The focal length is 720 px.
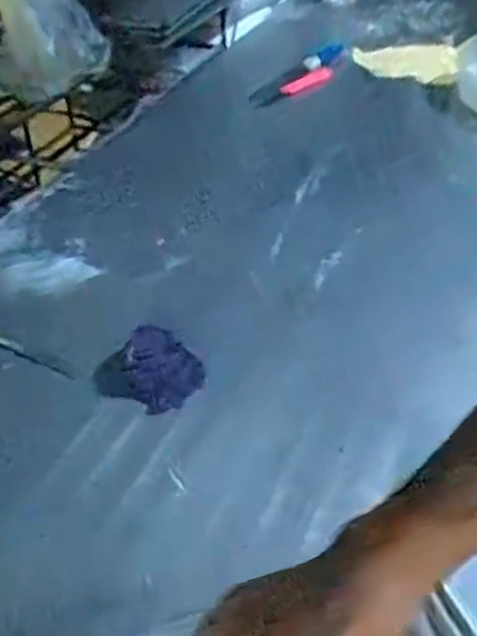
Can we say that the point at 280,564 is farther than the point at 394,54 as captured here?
No

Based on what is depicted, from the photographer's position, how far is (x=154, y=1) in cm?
119.5

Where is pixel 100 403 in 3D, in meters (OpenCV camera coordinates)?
(-0.130, 0.081, 0.668)

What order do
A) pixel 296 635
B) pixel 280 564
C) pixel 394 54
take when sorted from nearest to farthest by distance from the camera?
1. pixel 296 635
2. pixel 280 564
3. pixel 394 54

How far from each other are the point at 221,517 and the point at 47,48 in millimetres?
614

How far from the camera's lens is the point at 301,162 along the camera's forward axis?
1.115 meters

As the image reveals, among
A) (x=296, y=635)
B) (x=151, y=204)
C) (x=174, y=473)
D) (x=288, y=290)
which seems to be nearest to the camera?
(x=296, y=635)

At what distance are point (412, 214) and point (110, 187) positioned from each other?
409 mm

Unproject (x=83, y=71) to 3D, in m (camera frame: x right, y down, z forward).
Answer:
(-0.198, -0.312, 0.944)

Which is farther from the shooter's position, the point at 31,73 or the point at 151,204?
the point at 151,204

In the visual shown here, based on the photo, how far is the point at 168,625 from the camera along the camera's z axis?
0.478 m

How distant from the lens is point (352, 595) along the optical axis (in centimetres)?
32.5

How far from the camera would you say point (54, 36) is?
2.941ft

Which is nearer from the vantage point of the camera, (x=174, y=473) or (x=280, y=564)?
(x=280, y=564)

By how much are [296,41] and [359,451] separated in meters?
1.049

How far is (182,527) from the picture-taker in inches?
23.47

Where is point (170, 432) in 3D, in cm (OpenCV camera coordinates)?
(-6.4, 10.7, 66.1)

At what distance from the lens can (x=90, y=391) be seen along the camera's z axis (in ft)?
2.219

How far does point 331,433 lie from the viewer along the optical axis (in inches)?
25.78

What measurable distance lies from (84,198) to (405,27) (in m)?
0.901

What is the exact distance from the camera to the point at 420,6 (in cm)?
156.9

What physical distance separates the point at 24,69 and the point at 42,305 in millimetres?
299

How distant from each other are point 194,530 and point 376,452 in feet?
0.569
